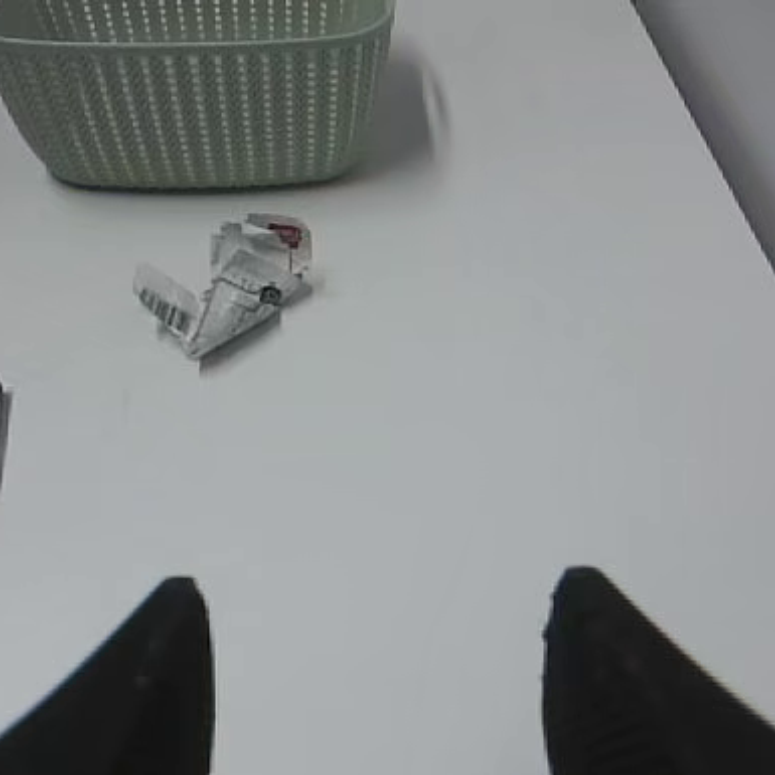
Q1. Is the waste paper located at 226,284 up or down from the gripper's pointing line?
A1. down

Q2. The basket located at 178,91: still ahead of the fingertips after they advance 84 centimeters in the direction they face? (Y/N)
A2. N

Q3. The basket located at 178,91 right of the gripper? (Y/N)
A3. N

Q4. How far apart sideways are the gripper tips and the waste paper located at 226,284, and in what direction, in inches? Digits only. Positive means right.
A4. -2.6

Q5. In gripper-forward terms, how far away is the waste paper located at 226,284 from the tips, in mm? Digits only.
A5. 340

